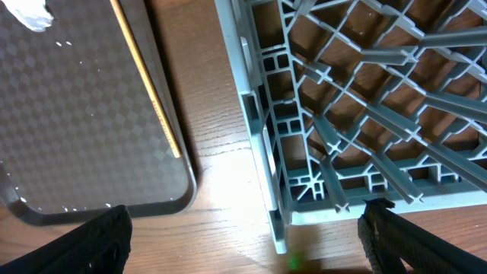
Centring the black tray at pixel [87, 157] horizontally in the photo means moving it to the right.
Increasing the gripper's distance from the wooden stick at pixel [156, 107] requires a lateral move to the right.
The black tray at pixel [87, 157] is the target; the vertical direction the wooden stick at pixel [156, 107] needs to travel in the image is down.
